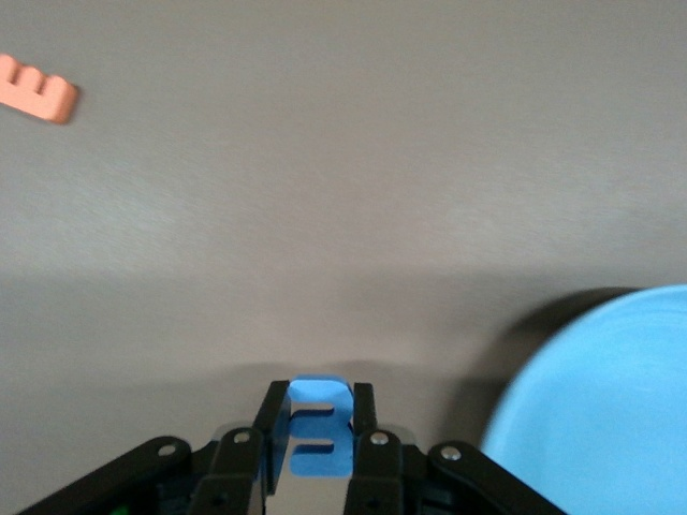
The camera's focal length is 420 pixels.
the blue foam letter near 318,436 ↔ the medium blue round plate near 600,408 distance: 143 millimeters.
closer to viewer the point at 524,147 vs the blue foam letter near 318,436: The blue foam letter near 318,436.
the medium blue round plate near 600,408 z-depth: 198 millimeters.
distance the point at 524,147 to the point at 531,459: 149 millimeters.
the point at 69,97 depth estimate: 185 millimeters.
